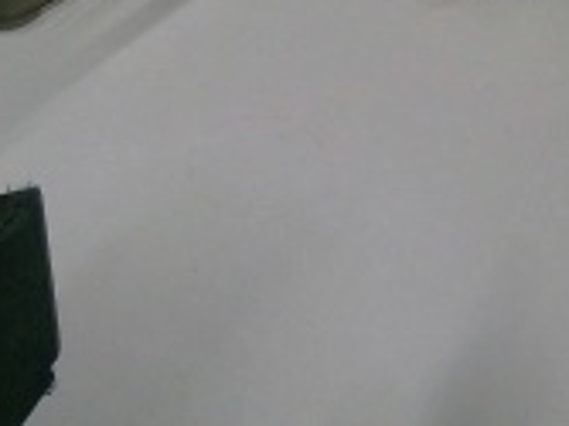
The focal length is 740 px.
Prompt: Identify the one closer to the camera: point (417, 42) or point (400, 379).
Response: point (400, 379)

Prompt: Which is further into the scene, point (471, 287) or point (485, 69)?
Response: point (485, 69)

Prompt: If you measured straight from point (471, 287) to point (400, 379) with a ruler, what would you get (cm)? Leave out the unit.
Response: 3.3

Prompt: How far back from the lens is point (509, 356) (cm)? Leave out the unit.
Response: 17.4

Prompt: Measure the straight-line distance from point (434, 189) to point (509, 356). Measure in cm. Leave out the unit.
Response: 5.3

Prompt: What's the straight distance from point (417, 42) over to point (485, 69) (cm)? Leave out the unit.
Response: 2.5

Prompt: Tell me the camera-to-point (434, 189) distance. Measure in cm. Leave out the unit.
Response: 20.6

